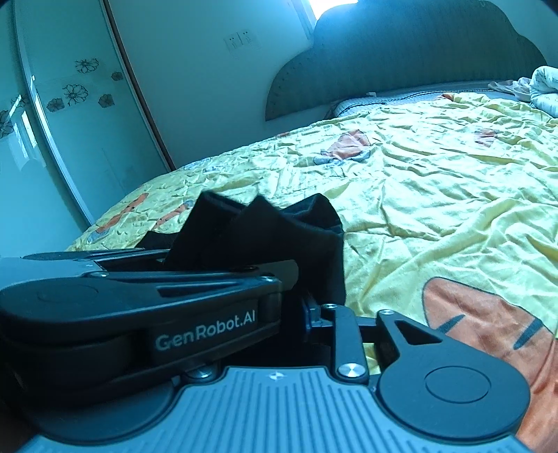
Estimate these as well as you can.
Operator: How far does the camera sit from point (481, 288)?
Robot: 0.135m
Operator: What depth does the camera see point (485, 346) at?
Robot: 0.104m
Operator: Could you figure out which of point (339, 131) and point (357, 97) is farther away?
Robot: point (357, 97)
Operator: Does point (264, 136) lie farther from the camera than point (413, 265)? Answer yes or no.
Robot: yes
